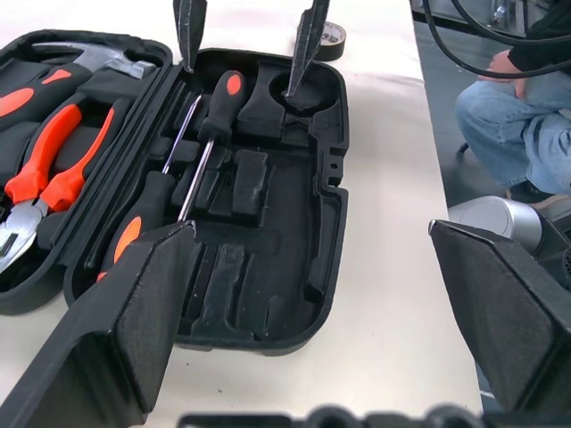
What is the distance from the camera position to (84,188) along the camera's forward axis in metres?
0.21

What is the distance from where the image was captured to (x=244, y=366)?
7.30 inches

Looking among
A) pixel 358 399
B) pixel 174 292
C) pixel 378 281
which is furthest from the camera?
pixel 378 281

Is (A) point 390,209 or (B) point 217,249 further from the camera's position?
(A) point 390,209

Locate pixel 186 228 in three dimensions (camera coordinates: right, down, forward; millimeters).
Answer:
(-27, 4, 96)

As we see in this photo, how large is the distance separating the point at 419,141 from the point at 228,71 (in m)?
0.17

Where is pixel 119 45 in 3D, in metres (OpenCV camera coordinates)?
(-0.148, -0.151, 0.313)

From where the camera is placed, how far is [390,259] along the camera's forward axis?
23.1 centimetres

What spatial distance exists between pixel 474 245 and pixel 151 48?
324 mm

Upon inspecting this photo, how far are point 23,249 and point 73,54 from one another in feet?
0.67

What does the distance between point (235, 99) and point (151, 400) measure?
23.9cm

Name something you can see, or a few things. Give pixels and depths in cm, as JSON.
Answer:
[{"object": "black tool case", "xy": [268, 224], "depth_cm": 22.8}]

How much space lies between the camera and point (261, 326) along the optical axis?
0.19 meters

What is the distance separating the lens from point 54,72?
0.28 metres

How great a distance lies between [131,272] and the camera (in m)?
0.07

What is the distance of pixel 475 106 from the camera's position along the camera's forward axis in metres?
1.01

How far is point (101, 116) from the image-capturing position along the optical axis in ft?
0.90

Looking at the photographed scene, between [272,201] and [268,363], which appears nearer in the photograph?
[268,363]
